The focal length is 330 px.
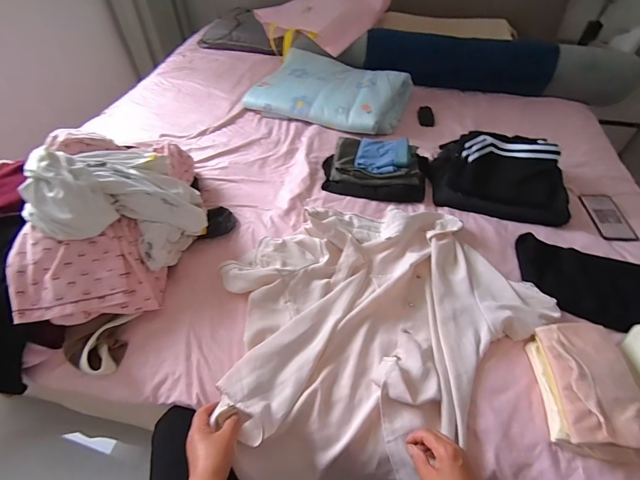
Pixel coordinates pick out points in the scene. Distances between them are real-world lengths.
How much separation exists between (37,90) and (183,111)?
0.881 m

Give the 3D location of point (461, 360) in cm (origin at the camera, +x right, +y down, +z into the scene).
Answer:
(25.2, 21.5, 59.2)

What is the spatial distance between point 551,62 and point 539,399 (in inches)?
49.53

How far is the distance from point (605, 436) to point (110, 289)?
826 millimetres

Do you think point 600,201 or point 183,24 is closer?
point 600,201

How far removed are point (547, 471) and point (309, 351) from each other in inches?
15.96

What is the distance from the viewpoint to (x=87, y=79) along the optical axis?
1.679 m

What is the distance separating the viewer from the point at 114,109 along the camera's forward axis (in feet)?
4.006

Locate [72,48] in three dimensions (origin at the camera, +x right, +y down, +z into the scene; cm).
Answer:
(-118.3, -91.4, 159.0)

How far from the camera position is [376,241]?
76.7 centimetres

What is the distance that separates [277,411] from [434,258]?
43.7 cm

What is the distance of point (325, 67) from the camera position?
4.178 ft

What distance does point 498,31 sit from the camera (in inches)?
61.96

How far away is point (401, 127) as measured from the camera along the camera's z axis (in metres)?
1.147

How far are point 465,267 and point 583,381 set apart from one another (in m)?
0.274

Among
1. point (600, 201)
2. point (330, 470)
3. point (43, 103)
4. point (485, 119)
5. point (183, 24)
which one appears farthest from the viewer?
point (183, 24)

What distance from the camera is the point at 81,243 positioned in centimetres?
60.7

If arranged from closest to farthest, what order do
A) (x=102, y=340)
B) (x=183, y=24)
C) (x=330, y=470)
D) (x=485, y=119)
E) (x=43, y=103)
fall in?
(x=330, y=470)
(x=102, y=340)
(x=485, y=119)
(x=43, y=103)
(x=183, y=24)

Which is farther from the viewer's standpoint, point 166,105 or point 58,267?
point 166,105

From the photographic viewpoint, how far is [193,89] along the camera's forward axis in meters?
1.327

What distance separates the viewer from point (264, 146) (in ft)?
3.407

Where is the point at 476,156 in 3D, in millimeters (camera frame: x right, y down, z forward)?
(408, -217, 867)

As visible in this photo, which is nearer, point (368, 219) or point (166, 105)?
point (368, 219)
